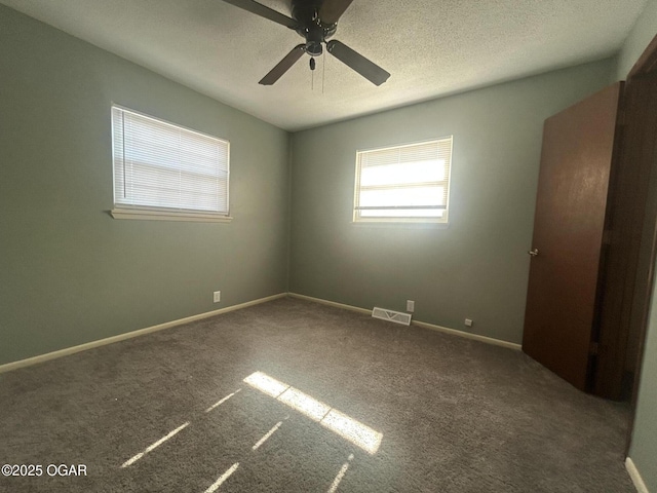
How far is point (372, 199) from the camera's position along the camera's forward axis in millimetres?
3412

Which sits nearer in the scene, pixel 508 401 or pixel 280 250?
pixel 508 401

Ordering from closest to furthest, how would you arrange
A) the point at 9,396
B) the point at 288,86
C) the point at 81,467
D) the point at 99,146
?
the point at 81,467
the point at 9,396
the point at 99,146
the point at 288,86

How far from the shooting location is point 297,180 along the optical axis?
13.3ft

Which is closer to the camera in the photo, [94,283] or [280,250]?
[94,283]

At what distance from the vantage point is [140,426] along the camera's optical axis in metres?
1.38

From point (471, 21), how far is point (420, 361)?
2.65m

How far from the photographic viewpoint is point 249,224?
358cm

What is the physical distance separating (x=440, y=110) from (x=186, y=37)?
2.54 meters

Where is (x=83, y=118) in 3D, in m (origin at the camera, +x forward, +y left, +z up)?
(2.12, 2.07, 1.08)

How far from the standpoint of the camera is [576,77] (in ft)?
7.18

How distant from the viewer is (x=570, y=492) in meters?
1.11

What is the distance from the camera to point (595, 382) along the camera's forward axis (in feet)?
5.93

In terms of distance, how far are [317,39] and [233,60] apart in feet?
3.59

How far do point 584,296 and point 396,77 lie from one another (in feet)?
7.98

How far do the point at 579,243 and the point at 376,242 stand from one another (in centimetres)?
192

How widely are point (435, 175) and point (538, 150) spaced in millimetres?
922

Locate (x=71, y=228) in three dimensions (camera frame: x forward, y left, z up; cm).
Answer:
(211, 217, 15)

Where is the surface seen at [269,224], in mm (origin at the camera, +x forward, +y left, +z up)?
(3865, 912, 341)

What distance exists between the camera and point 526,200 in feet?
7.99

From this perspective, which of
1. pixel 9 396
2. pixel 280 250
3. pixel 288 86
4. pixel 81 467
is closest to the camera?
pixel 81 467

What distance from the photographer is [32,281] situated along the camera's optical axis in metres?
1.95

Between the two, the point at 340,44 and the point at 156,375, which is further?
the point at 156,375
